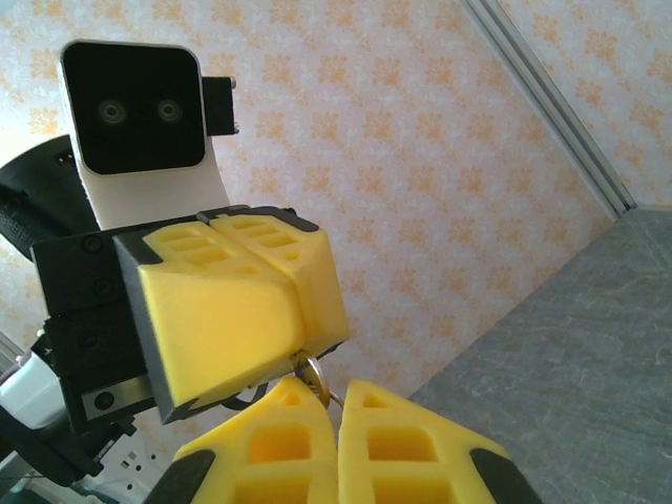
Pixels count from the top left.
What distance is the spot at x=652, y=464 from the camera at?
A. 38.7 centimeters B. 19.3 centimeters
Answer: A
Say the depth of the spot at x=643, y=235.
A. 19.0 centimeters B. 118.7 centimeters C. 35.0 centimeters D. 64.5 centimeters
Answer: D
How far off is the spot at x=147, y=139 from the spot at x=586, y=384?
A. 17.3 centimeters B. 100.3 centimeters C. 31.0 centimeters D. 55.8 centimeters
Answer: D
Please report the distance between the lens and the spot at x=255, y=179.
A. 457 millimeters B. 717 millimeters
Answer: B
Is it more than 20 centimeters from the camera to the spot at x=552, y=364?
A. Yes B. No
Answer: A
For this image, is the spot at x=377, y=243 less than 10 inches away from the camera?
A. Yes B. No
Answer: B
